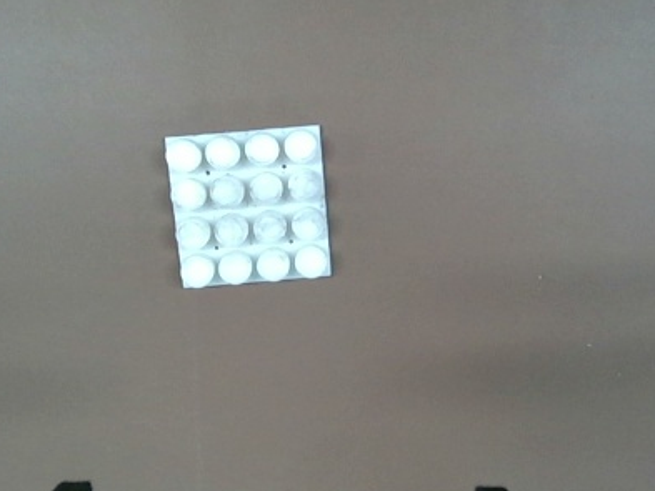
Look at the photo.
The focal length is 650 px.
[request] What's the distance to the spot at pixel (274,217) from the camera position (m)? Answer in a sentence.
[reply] The spot at pixel (274,217) sits 0.536 m from the camera.
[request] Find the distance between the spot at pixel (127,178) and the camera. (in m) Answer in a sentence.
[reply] From where the picture was taken, the spot at pixel (127,178) is about 0.538 m away.
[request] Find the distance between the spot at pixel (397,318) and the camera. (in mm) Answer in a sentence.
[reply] Seen from the camera, the spot at pixel (397,318) lies at a depth of 563 mm.
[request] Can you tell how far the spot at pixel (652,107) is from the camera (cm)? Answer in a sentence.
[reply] The depth of the spot at pixel (652,107) is 53.7 cm.
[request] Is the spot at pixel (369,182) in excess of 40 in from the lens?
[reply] no
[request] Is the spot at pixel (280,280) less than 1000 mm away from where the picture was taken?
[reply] yes
